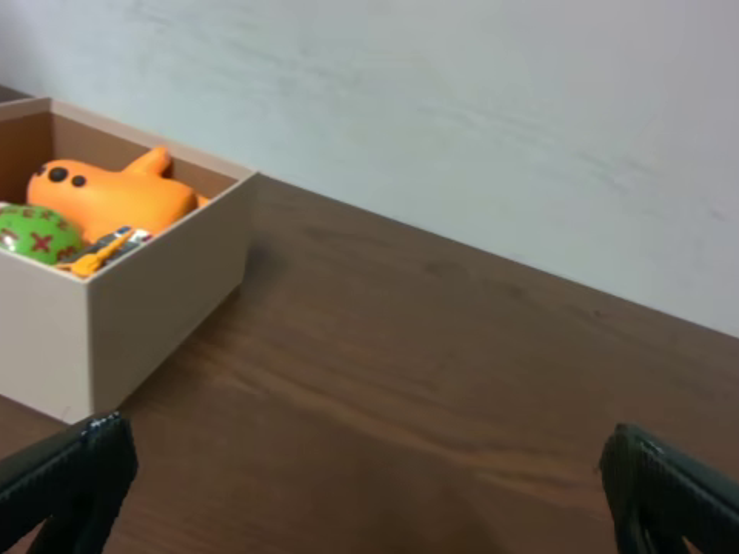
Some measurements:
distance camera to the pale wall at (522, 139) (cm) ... 55.4
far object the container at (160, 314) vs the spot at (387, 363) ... spot at (387, 363)
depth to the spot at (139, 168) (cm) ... 36.6
